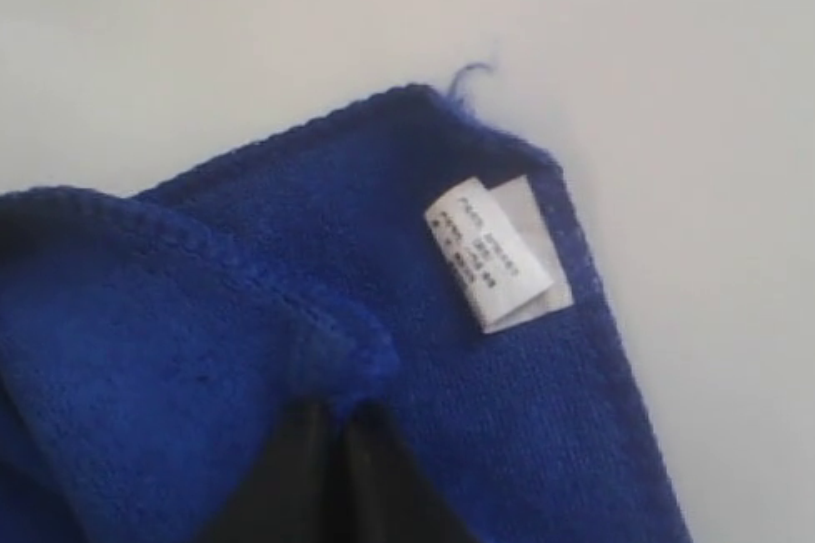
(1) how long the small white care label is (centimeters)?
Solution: Tip to tip, the small white care label measures about 2.5 cm.
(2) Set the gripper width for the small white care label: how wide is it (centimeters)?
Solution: The physical width of the small white care label comes out to 1.4 cm.
